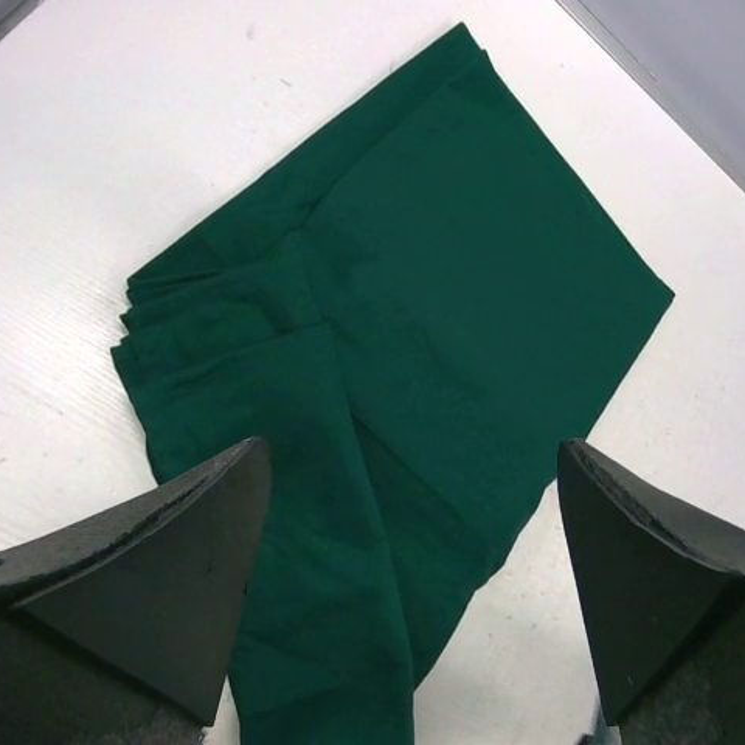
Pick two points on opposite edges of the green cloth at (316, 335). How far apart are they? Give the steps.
Actual size ~ 32.0 cm
Opposite edges: (219, 210), (497, 568)
Apparent size = sqrt((497 - 219)**2 + (568 - 210)**2) = 453 px
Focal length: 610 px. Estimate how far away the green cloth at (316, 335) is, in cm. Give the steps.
Distance = focal length * actual size / apparent size = 610 * 32.0 / 453 = 43.1 cm
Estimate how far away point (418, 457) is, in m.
0.44
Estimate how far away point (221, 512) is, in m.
0.12
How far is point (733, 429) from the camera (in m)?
0.59
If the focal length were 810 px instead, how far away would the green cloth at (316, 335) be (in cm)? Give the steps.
Distance = focal length * actual size / apparent size = 810 * 32.0 / 453 = 57.2 cm
